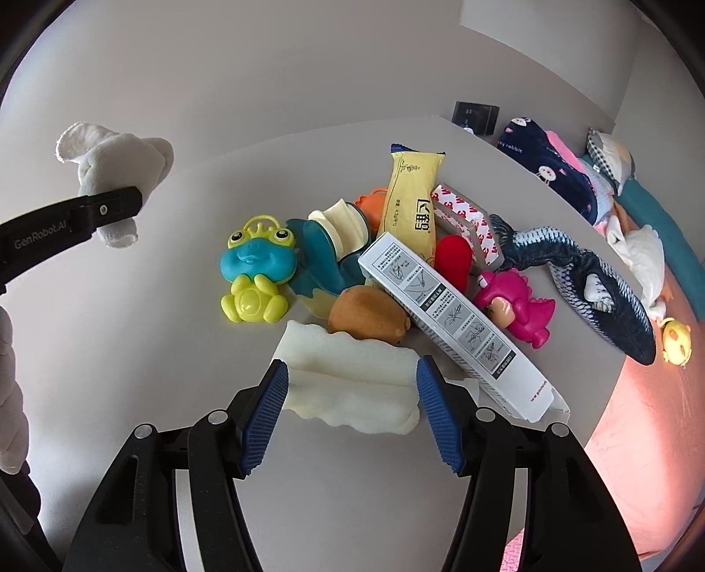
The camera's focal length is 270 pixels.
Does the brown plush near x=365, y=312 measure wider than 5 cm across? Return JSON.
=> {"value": false}
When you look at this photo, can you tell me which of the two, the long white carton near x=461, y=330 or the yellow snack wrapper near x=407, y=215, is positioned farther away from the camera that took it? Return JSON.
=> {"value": "yellow snack wrapper"}
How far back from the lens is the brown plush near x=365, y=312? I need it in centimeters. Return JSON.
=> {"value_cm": 14}
